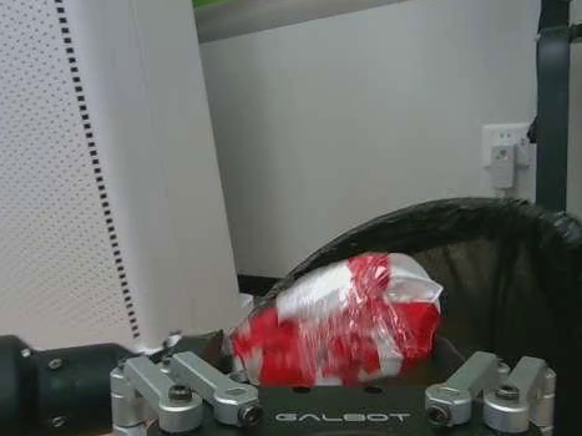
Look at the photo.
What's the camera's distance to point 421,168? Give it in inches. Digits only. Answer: 41.6
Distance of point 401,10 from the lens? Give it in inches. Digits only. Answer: 38.9
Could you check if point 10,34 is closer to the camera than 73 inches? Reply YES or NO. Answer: YES
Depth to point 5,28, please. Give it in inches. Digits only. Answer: 30.9
